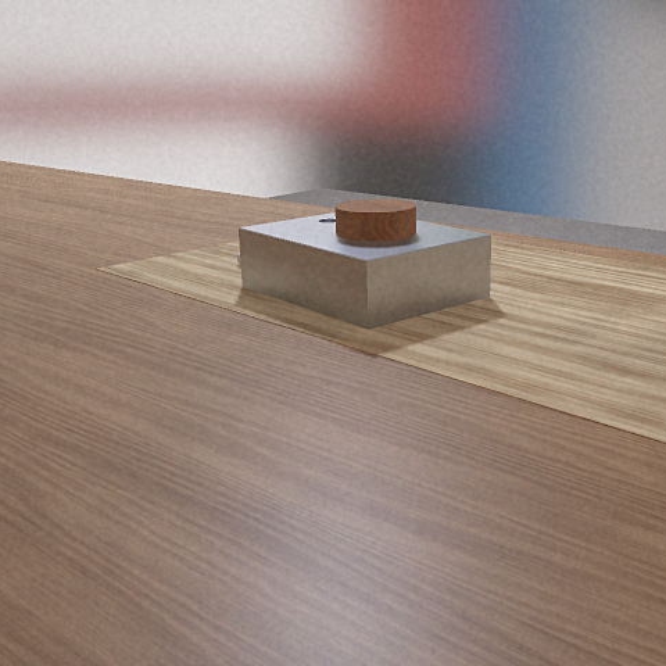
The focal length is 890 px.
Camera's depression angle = 18 deg
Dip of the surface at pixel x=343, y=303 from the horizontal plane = 90 deg
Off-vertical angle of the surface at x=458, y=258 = 0 deg
